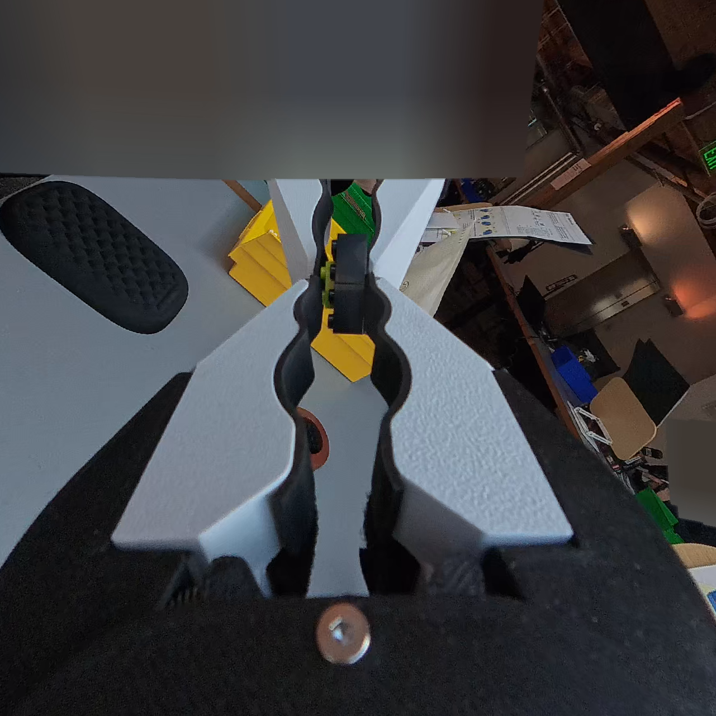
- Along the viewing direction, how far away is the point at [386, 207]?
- 156 millimeters.
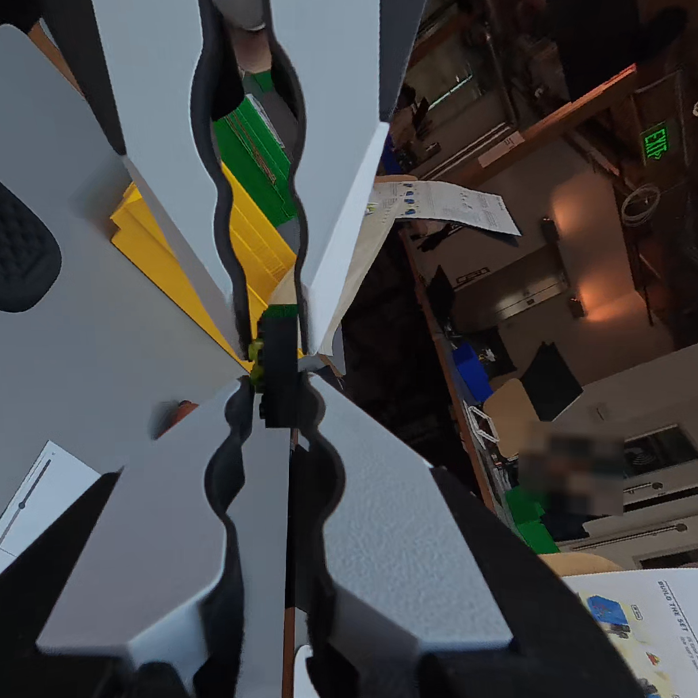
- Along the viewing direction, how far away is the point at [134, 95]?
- 117 millimeters.
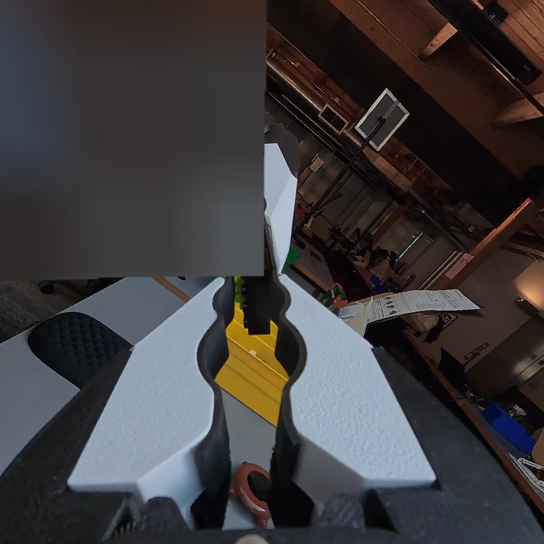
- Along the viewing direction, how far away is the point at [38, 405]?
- 394 millimeters.
